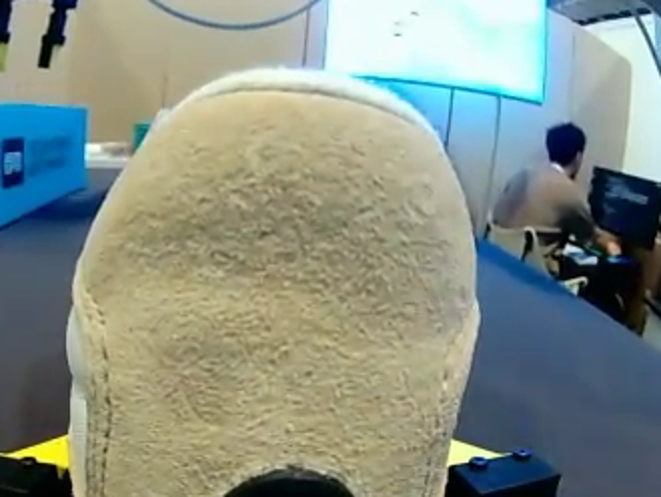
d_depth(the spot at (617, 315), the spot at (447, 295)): 6.4 ft
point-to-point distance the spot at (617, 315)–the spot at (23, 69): 12.4 ft
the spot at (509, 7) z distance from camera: 5.1 ft
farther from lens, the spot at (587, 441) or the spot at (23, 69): the spot at (23, 69)
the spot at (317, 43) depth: 6.9 ft
